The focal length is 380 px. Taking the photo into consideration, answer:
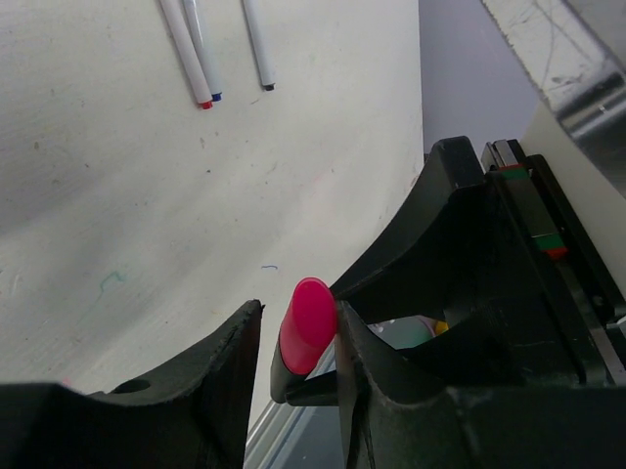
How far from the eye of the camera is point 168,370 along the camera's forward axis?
7.9 centimetres

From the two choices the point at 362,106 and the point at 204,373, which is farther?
the point at 362,106

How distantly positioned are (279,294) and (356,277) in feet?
0.764

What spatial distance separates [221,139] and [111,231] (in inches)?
4.00

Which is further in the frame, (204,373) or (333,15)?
(333,15)

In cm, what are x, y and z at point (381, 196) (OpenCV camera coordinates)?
(9.1, -6.0, 55.8)

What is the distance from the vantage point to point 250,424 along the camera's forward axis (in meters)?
0.367

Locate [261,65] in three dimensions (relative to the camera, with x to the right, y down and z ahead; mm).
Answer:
(-45, -133, 293)

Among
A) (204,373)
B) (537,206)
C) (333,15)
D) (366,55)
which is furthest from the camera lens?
(366,55)

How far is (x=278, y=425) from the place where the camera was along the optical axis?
0.409 m

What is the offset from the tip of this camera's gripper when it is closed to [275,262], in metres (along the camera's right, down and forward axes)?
(-0.033, -0.001, 0.209)

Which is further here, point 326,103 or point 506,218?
point 326,103

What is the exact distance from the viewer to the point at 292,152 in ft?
1.158

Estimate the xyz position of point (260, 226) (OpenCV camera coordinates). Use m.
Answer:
(-0.051, -0.010, 0.331)

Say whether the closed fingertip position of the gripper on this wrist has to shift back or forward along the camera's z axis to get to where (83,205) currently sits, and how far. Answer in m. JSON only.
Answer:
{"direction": "forward", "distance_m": 0.052}

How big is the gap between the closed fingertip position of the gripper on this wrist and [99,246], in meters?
0.133

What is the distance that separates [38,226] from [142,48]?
0.112 meters

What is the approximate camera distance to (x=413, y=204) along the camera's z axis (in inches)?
5.11

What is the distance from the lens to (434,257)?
13.6 cm

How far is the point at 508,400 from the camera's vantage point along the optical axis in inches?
1.30

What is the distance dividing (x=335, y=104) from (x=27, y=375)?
1.121 feet

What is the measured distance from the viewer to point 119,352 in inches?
9.21

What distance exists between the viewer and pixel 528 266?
0.096 meters

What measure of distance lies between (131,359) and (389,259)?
19.2 cm

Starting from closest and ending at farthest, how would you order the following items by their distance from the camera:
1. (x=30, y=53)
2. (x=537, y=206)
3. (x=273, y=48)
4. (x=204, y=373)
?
1. (x=204, y=373)
2. (x=537, y=206)
3. (x=30, y=53)
4. (x=273, y=48)

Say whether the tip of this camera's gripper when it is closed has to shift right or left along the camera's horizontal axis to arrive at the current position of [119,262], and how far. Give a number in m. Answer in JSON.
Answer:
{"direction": "left", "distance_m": 0.110}

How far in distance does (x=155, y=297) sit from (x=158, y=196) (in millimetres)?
66
